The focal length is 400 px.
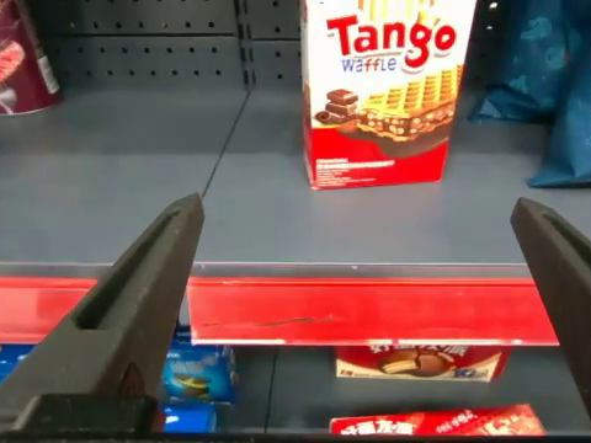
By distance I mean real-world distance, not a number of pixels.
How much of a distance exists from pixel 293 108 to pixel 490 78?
0.217 meters

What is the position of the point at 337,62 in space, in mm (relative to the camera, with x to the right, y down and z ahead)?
(30, -110, 274)

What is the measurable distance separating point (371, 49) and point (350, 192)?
0.361 ft

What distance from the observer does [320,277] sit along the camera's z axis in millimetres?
265

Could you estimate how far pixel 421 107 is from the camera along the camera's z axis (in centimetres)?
29.3

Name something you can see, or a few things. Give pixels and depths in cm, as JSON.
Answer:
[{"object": "wafer box", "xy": [384, 85], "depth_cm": 28.3}]

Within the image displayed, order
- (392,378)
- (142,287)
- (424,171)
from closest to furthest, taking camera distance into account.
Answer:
(142,287) < (424,171) < (392,378)

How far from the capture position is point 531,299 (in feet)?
0.826

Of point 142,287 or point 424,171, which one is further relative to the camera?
point 424,171

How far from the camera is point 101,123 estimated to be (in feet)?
1.404

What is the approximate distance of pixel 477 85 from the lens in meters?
0.465

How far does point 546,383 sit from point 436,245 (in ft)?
1.642

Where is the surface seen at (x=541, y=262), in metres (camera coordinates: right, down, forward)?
(0.065, 0.011, 0.100)

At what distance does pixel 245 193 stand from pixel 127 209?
0.091 m

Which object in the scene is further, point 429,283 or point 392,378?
point 392,378

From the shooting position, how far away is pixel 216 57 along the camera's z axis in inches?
19.12

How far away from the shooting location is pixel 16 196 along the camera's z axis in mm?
346

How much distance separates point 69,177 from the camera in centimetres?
36.1
